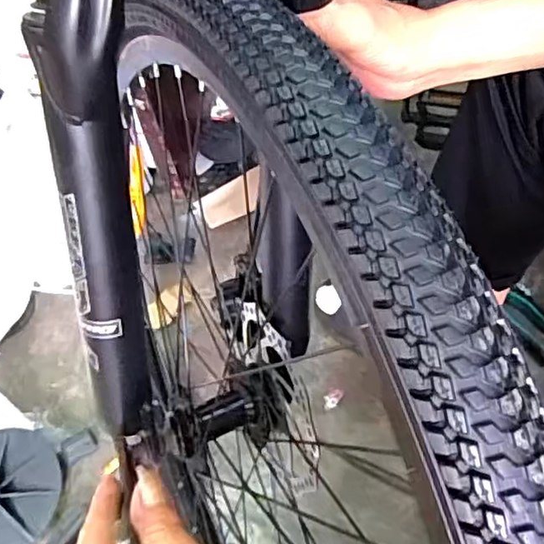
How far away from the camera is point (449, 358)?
181 millimetres

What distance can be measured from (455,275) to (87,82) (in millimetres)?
201

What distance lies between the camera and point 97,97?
0.292m

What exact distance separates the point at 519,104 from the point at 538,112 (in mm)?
20

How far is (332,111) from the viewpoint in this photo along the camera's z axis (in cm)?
20.4

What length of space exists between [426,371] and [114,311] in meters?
0.238

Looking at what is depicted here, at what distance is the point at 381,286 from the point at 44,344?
825mm

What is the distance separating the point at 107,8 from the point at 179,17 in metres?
0.033

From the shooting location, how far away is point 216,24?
0.241 m

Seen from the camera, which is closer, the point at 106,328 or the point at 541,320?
the point at 106,328

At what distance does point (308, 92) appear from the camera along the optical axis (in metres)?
0.208

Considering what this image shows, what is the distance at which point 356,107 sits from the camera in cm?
20.5

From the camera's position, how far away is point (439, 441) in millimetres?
182

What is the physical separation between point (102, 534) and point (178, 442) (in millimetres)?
141

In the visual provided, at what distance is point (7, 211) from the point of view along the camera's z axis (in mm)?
908

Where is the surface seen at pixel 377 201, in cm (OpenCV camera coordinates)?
(3.6, -2.5, 19.1)

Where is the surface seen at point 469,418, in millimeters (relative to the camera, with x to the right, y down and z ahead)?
(60, 41, 179)

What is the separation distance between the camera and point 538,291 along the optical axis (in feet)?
2.738

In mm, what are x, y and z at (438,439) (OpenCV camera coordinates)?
(51, 48, 182)
